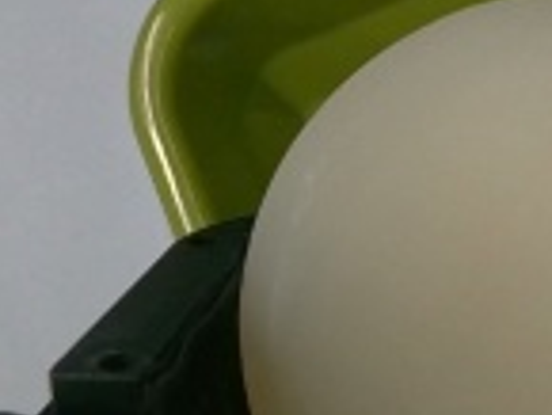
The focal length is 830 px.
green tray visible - Yes.
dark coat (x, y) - Not found.
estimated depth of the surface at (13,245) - 17 centimetres.
